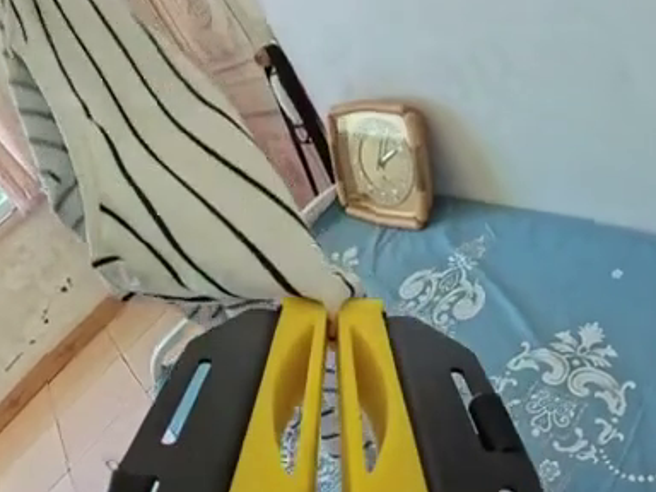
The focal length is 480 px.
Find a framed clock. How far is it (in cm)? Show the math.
Location: (381, 152)
Edge pixels: (374, 101), (388, 227)
Apparent span = sqrt((388 - 374)^2 + (227 - 101)^2) = 127 px
Actual span ≈ 36.1 cm
Distance from the camera = focal length * actual span / apparent span = 480 * 36.1 / 127 = 136.4 cm
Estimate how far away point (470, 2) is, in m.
0.804
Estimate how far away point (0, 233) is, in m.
2.769
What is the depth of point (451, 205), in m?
1.281
